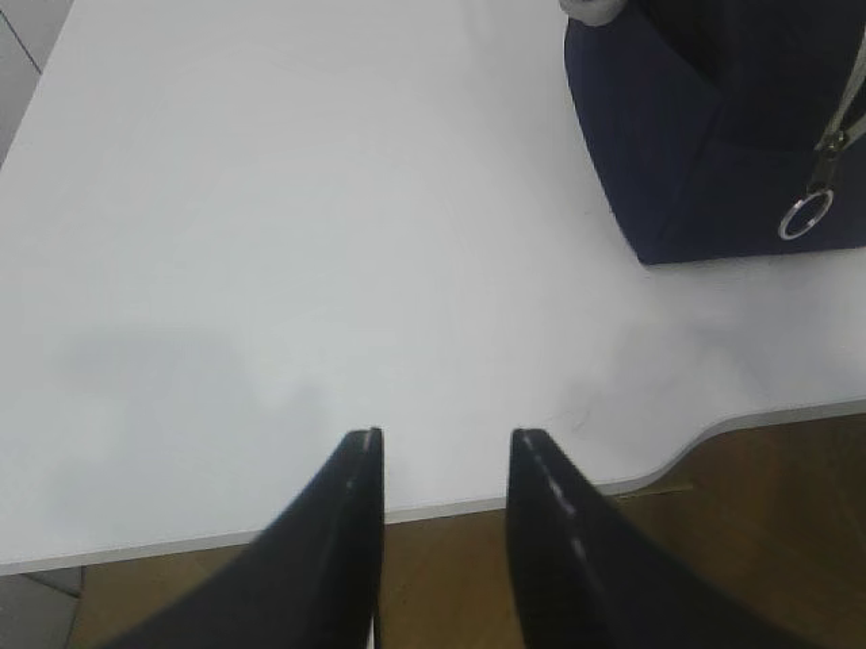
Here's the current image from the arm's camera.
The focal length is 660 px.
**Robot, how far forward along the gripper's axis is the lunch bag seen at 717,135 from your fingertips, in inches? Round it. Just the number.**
8

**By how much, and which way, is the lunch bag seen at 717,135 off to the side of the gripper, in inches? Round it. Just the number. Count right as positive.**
5

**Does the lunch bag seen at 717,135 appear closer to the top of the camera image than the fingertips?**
yes

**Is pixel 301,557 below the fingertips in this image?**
yes

